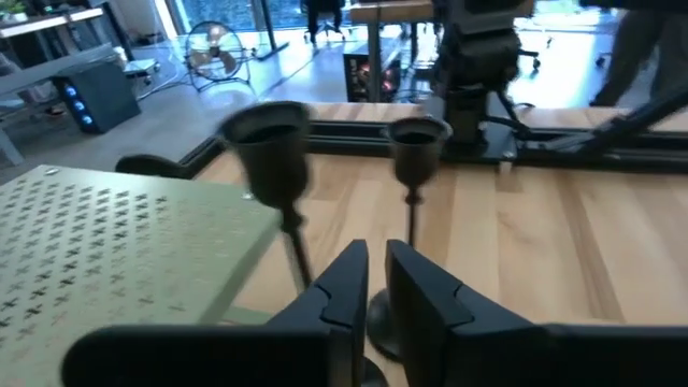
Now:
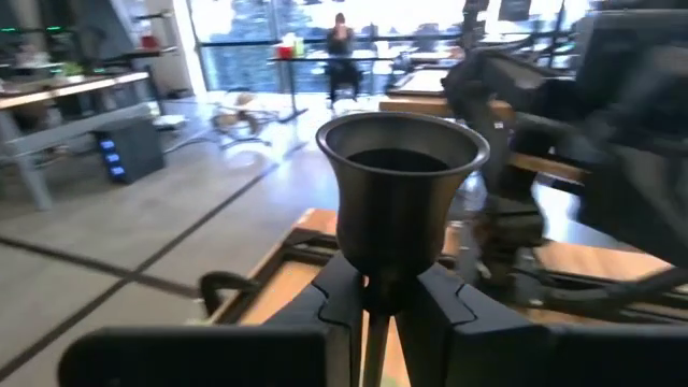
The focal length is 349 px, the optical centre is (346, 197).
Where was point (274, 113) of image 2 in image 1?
[252, 51]
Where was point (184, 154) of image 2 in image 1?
[159, 99]
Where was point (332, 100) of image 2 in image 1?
[313, 33]
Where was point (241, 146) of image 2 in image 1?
[219, 87]
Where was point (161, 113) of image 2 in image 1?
[130, 58]
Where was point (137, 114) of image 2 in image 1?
[100, 57]
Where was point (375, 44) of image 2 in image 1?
out of view
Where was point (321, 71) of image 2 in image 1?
[299, 4]
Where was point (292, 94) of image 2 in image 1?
[270, 30]
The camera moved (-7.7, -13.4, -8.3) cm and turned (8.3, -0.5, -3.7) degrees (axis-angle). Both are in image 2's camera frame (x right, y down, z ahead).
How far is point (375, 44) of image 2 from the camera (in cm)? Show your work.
Same point in image 1: out of view, so can't triangulate
Depth ≈ 392.0 cm
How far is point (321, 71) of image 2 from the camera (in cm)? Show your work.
Same point in image 1: (299, 4)
Lens distortion: small
Corrected for the turn = (299, 4) rotated by (-8.3, 0.5, 3.7) degrees = (315, 63)
Disparity in y = 63 − 71 = -8 px, too small to triangulate
Depth ≈ 441.0 cm
